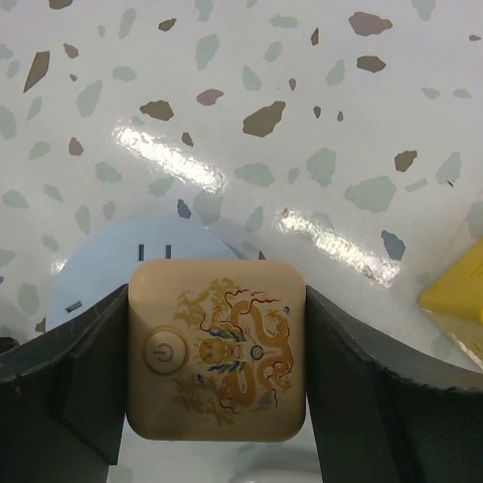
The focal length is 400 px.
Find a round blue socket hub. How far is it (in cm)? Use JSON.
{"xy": [103, 266], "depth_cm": 18.2}
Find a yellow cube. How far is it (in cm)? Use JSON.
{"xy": [482, 301], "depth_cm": 13.8}
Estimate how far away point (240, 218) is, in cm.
20.9
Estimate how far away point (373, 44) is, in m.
0.199
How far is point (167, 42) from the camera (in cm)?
21.7
